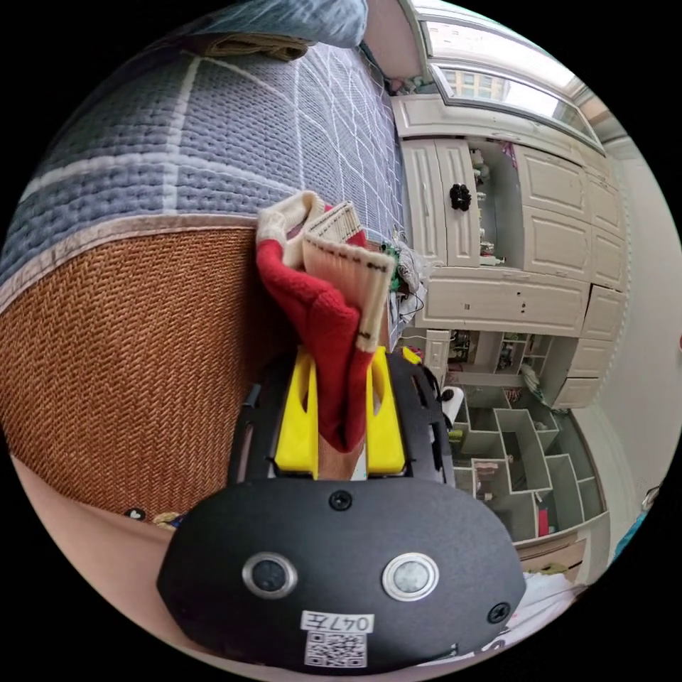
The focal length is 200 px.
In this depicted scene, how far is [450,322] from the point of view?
2503 millimetres

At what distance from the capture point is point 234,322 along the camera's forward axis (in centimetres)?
24.9

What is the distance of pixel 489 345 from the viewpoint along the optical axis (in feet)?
11.225

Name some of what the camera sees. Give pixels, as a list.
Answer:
- grey quilted bedspread (233, 135)
- brown woven mat (135, 354)

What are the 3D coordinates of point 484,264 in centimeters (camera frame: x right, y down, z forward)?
(185.1, -106.8, 210.7)

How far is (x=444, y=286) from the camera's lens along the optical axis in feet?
7.588

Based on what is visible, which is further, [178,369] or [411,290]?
[411,290]

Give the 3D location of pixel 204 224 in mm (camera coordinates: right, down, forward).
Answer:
(-170, -148, 181)

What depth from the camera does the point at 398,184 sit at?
1.814m

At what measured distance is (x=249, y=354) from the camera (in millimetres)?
279

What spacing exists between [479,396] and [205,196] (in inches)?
188.87

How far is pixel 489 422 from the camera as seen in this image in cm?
296.7

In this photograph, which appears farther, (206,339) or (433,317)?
(433,317)

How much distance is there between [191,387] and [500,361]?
14.984 ft

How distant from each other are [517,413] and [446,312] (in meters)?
2.545

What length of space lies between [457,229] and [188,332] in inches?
106.69

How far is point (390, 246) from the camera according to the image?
3.885ft
